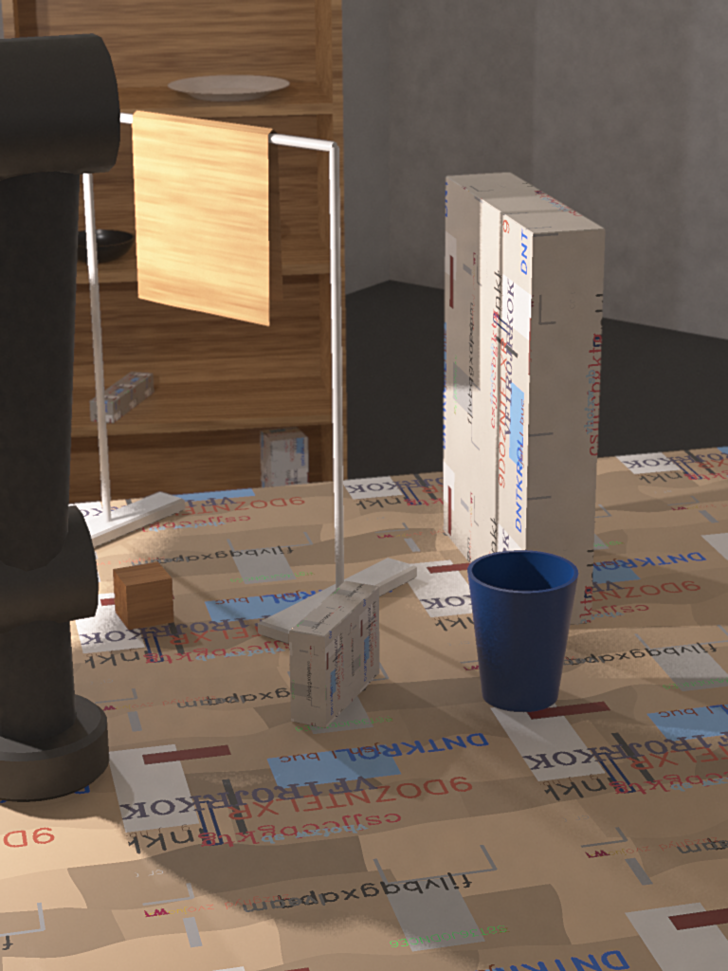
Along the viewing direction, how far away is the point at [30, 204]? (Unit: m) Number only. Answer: 1.04
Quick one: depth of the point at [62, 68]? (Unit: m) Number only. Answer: 1.01
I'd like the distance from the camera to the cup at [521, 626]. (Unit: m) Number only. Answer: 1.32
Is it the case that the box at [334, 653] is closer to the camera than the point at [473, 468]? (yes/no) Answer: Yes.
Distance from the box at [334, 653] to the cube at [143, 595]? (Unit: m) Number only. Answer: 0.22
